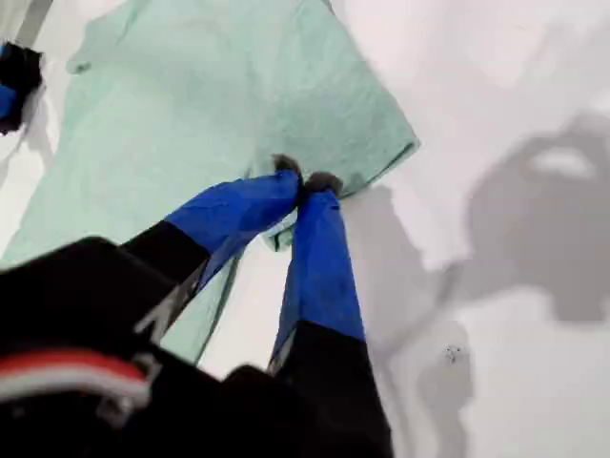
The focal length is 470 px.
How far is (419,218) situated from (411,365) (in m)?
0.072

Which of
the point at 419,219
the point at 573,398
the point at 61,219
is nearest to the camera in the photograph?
the point at 573,398

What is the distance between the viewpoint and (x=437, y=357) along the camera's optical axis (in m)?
0.213

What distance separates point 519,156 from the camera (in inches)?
8.63

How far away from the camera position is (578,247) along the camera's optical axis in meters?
0.195

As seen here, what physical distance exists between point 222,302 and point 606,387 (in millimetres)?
204

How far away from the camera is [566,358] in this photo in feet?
0.610

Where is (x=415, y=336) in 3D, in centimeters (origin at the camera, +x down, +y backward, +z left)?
(5.1, -22.2, -5.3)

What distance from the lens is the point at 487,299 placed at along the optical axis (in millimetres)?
209

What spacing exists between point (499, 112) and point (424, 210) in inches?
2.34

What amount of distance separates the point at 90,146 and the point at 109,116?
0.110 feet

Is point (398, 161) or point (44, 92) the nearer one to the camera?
point (398, 161)

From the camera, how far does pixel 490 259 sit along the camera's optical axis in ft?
0.698

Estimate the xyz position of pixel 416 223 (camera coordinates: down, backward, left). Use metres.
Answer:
(-0.003, -0.238, -0.058)

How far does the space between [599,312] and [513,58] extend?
0.422ft

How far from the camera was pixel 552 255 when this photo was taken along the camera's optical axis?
199 millimetres

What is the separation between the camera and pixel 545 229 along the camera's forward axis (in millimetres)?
204

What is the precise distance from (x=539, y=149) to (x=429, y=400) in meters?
0.124

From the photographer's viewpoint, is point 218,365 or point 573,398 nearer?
point 573,398

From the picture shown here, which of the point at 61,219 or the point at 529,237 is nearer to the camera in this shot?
the point at 529,237

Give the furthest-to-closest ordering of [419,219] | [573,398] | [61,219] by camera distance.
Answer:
1. [61,219]
2. [419,219]
3. [573,398]

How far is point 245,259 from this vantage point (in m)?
0.297

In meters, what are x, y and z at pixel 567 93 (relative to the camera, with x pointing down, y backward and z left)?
(-0.062, -0.216, -0.121)
